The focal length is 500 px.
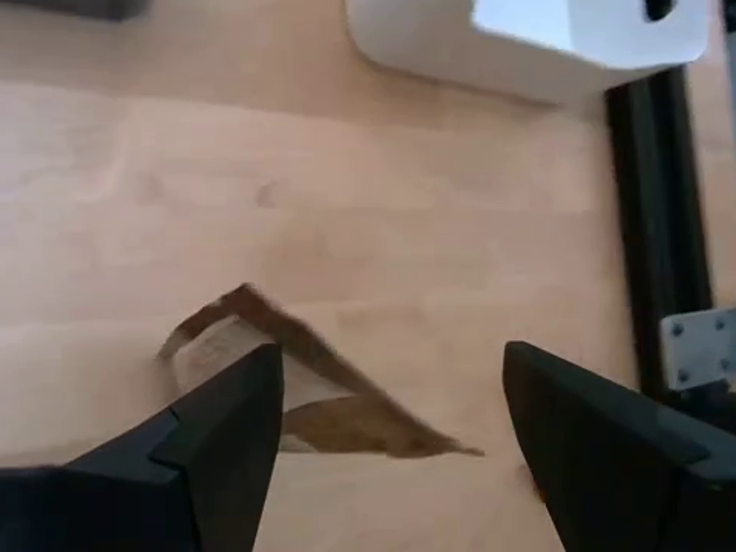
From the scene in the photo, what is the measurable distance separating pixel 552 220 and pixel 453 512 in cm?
19.1

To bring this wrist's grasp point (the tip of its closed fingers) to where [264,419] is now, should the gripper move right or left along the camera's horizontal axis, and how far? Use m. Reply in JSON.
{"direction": "left", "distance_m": 0.024}

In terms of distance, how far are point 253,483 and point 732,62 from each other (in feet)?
9.136

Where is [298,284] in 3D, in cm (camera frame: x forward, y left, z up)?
(23.6, 3.4, -0.4)

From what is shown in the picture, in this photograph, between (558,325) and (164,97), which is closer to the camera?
(164,97)

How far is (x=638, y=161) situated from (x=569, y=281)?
10.4 centimetres

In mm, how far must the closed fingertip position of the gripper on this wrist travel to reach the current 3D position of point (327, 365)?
135

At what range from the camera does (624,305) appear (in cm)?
36.1

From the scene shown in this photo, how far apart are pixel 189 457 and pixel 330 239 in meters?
0.192

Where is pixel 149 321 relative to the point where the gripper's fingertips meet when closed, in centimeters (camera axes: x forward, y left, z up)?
(9.1, 9.5, 0.1)

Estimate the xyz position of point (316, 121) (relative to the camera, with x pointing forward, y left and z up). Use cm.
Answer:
(25.0, 2.6, 7.8)

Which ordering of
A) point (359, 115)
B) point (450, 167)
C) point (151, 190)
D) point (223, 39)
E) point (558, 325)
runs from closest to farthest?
point (151, 190) → point (223, 39) → point (359, 115) → point (450, 167) → point (558, 325)

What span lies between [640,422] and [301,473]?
0.187m

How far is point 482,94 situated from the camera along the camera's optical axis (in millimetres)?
310

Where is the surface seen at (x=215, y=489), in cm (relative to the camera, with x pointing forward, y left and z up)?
(6.9, 2.2, -3.1)

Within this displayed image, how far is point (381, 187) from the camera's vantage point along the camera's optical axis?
26.6 centimetres

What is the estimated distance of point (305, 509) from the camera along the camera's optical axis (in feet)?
0.746

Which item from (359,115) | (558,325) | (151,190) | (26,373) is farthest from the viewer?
(558,325)

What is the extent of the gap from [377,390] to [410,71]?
17.2 centimetres

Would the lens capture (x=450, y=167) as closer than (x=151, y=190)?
No

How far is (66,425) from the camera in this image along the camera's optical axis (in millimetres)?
182

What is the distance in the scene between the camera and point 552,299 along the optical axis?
32.4 cm

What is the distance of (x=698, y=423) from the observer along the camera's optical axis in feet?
0.231

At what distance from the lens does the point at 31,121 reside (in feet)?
0.610

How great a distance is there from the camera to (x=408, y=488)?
25.7 centimetres

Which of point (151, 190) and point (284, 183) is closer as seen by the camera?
point (151, 190)

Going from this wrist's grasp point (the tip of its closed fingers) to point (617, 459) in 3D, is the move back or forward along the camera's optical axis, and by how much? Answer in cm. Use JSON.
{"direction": "back", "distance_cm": 4.1}
